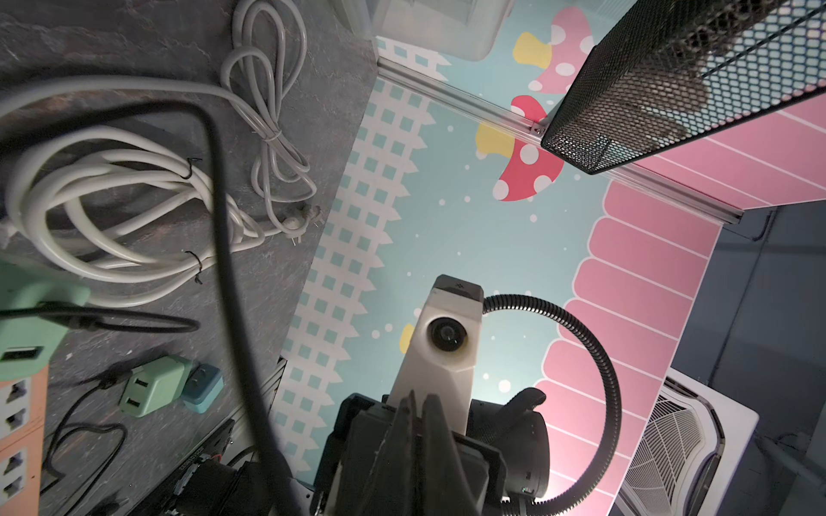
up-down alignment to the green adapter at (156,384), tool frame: Down: 14.4 centimeters
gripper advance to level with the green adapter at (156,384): 13.0 centimeters
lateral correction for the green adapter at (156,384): Left
